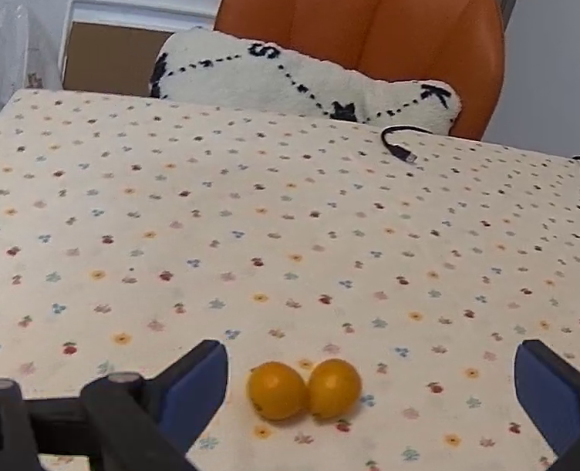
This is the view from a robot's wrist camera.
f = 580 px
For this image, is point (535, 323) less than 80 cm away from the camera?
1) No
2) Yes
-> 2
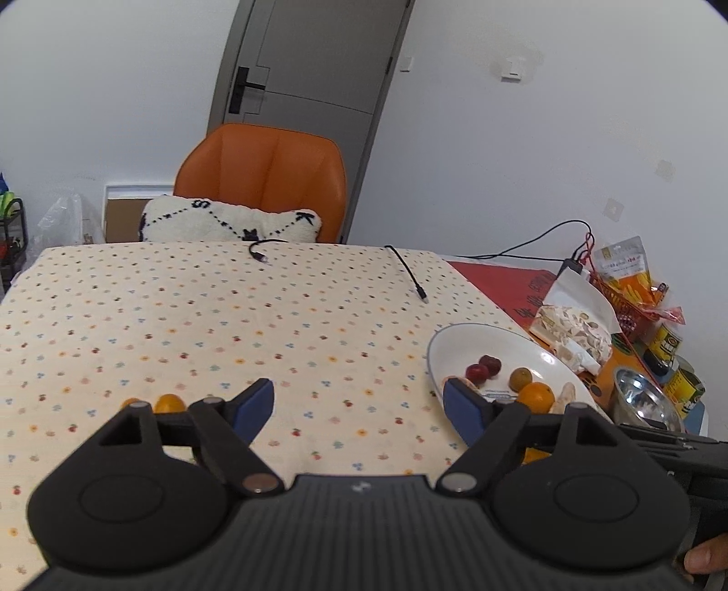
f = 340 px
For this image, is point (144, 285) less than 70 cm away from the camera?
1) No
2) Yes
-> 2
